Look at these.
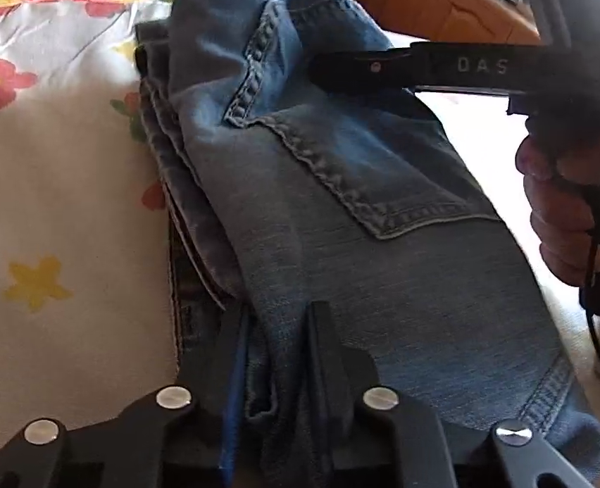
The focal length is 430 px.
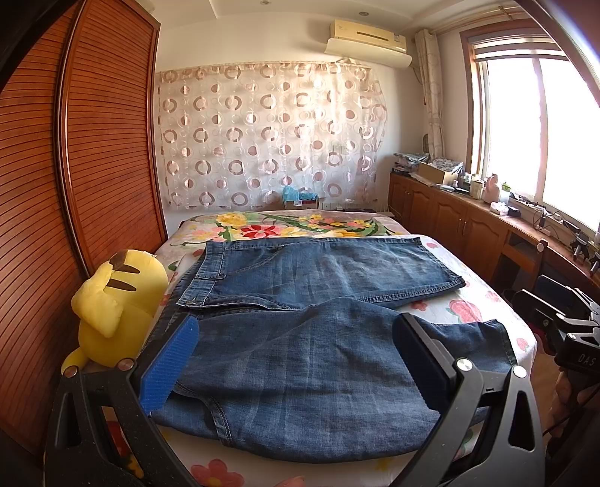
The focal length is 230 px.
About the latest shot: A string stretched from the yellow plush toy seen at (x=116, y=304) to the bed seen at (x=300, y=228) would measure 107.0 cm.
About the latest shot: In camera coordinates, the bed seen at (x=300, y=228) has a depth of 136.4 cm.
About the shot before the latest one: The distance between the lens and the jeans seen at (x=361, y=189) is 15.9 cm.
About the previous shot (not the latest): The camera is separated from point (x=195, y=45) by 17.0 cm.
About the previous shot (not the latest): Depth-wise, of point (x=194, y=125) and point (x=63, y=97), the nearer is point (x=194, y=125).
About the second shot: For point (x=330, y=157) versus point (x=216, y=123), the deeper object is point (x=330, y=157).
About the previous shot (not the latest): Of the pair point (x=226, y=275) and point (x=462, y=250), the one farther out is point (x=462, y=250).
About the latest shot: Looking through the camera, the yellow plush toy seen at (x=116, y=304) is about 44.5 cm away.
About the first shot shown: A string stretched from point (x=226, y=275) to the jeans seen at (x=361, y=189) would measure 6.0 cm.
